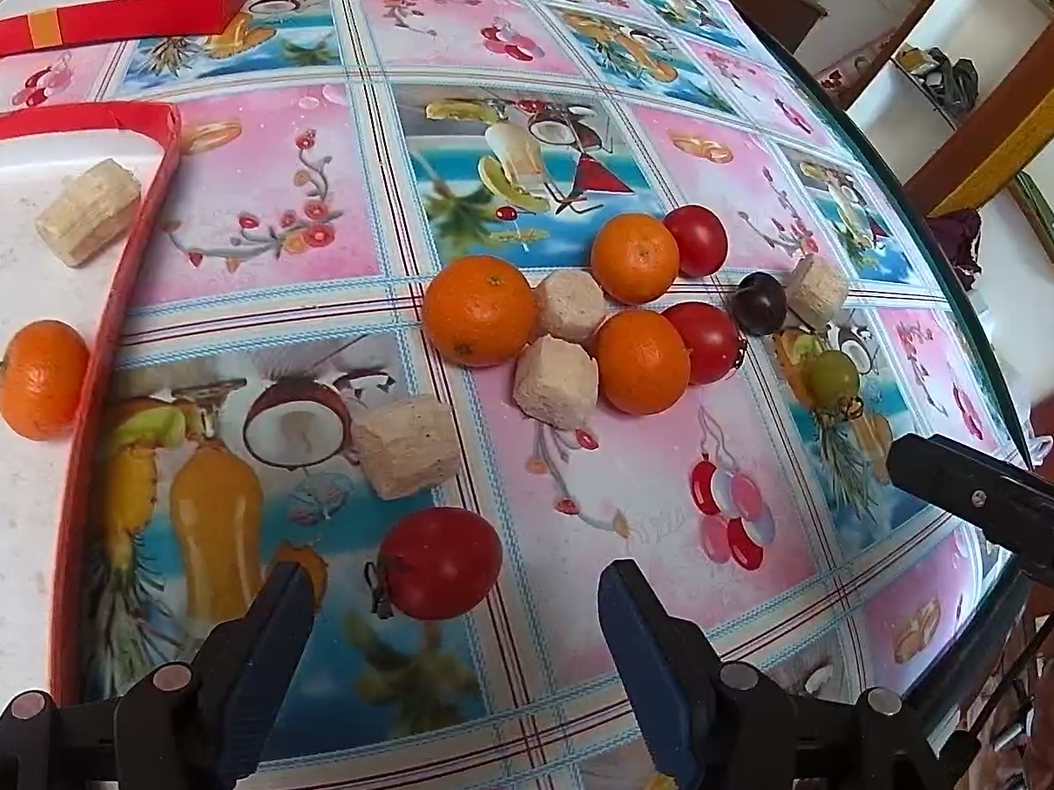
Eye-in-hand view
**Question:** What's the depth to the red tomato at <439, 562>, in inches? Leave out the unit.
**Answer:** 5.1

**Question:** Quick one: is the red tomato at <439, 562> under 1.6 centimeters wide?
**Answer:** no

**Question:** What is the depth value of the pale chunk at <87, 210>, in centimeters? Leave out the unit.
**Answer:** 14.5

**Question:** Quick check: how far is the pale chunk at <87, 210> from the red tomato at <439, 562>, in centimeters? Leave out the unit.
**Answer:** 16.7

